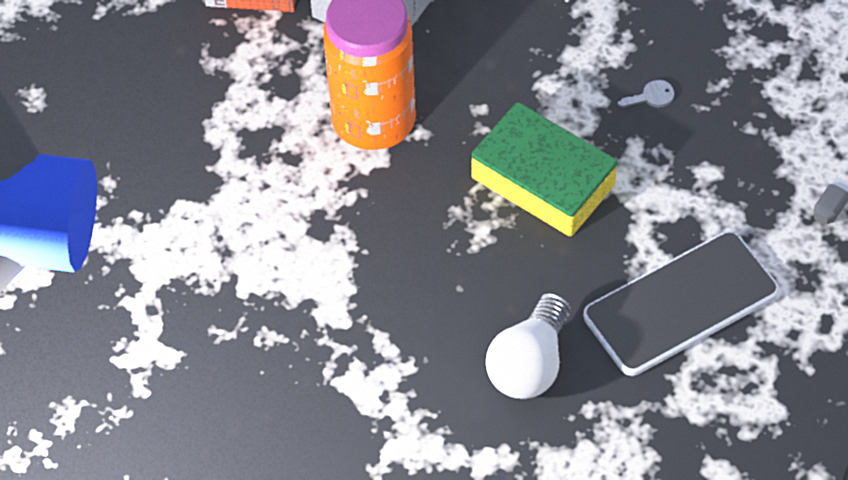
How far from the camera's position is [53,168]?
158.9cm

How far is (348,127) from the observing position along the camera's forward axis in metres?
2.039

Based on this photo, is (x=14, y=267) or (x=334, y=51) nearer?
(x=14, y=267)

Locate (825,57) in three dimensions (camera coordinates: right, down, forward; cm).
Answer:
(33.6, -15.3, 210.4)

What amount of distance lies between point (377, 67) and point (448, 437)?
294 millimetres

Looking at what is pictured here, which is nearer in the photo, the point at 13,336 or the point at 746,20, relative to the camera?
the point at 13,336

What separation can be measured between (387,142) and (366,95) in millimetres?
70

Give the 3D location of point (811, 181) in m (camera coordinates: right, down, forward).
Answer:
(0.314, -0.047, 2.038)

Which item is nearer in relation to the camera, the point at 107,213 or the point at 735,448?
the point at 735,448

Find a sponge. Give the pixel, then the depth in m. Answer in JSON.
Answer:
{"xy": [544, 168], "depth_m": 2.009}

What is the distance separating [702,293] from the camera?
1974mm

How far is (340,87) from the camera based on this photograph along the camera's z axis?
78.65 inches

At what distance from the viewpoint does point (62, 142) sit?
2.075m

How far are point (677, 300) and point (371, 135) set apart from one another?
0.283m

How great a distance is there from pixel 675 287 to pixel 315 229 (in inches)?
11.52

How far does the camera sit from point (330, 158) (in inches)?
81.12

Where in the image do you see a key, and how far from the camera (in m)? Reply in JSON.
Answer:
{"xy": [652, 95], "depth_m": 2.082}

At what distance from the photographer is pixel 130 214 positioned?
6.678ft

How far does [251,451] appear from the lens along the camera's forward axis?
191.7 cm
